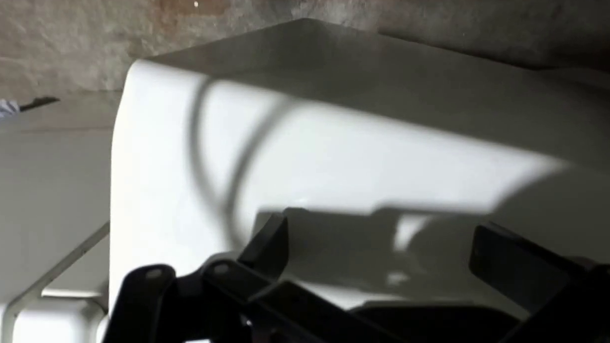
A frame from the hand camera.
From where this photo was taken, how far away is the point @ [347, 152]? Close to 14.3 cm.
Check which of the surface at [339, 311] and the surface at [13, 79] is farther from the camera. The farther one is the surface at [13, 79].
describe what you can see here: a smooth white surface fills most of the view, partly lit and partly in shadow, with a rough grey-brown surface along the top. black gripper parts stick in from the bottom, and there's some pale metal-looking tubing at the lower left.
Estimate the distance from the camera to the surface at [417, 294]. 15.3 cm, roughly.
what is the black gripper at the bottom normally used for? grabbing and holding things
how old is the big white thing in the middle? i can't tell its age from a photo.
